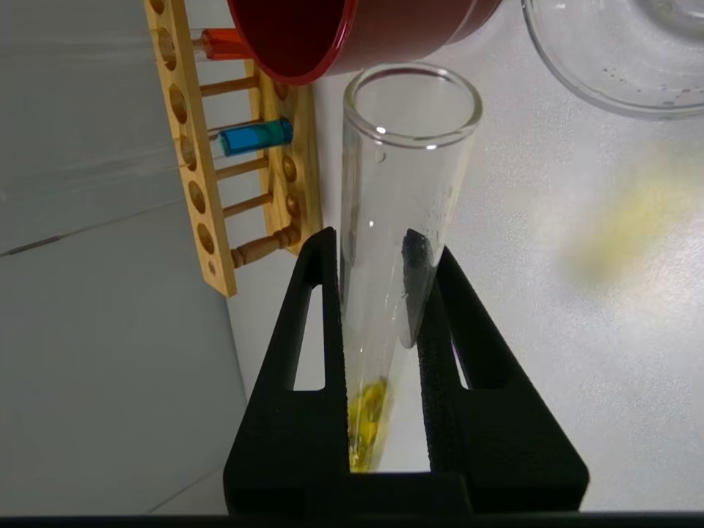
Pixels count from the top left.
The picture puts the surface at (265, 155) at a depth of 367 millimetres.
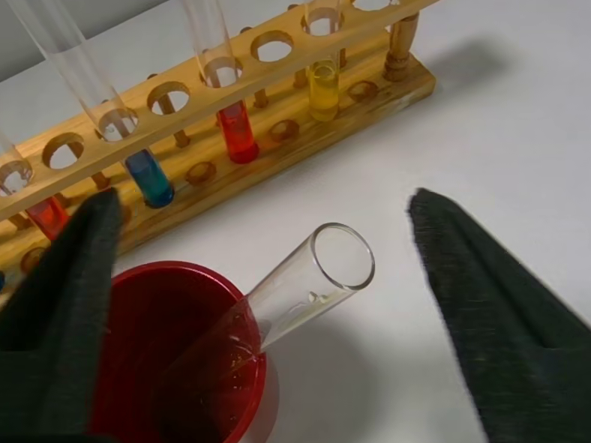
The picture puts the pale yellow tube at (322, 90) at a depth of 299 millimetres.
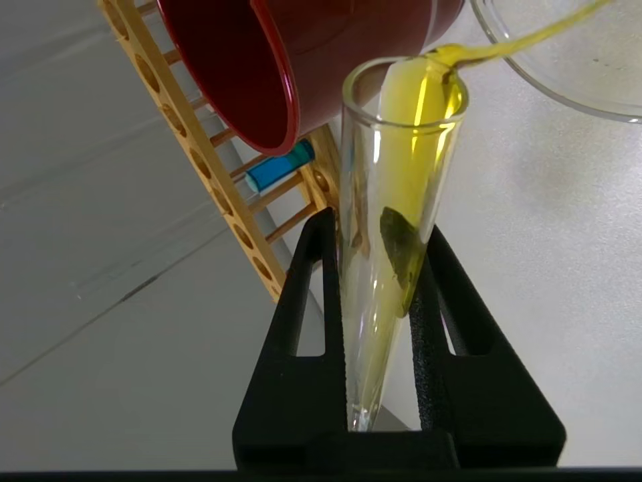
The picture puts the surface at (468, 251) at a depth of 263 millimetres.
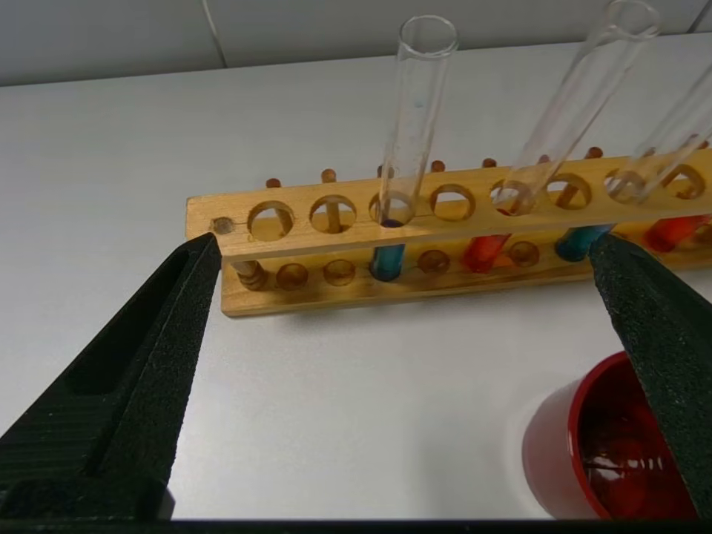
The picture puts the wooden rack at (357, 290) at a depth of 298 millimetres.
